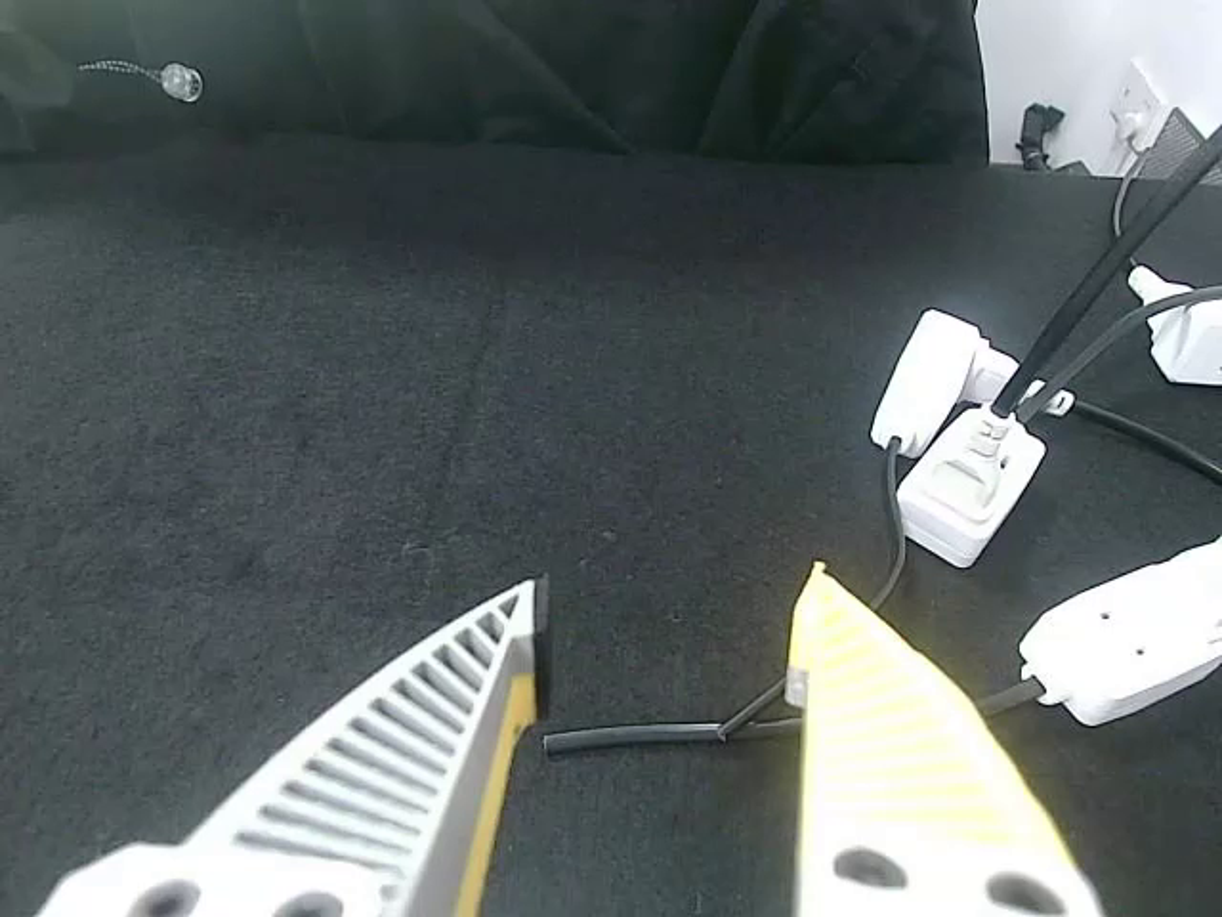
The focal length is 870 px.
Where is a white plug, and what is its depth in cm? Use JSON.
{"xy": [1135, 639], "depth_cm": 23.5}
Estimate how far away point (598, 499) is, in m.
0.28
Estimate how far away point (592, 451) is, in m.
0.30
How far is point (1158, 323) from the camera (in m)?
0.33
